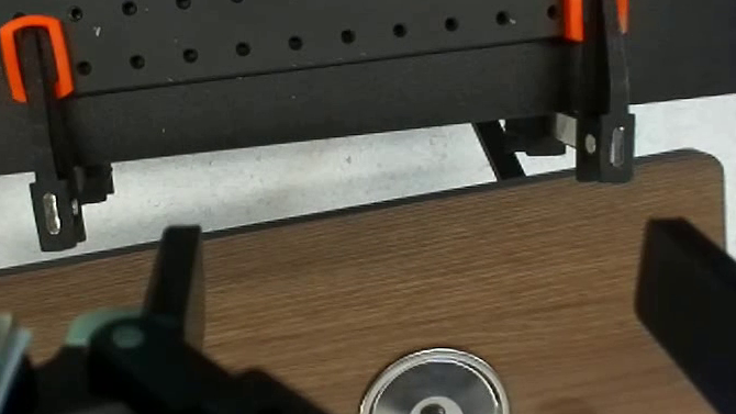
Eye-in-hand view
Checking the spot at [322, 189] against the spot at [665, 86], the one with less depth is the spot at [665, 86].
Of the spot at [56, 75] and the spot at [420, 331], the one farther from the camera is the spot at [420, 331].
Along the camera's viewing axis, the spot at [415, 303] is 50.9 cm out.
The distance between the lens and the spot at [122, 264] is 47.2 cm.
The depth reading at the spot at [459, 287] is 51.1 cm.
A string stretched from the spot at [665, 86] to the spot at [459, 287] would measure 16.8 cm.
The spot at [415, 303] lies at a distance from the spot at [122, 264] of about 18.1 cm.
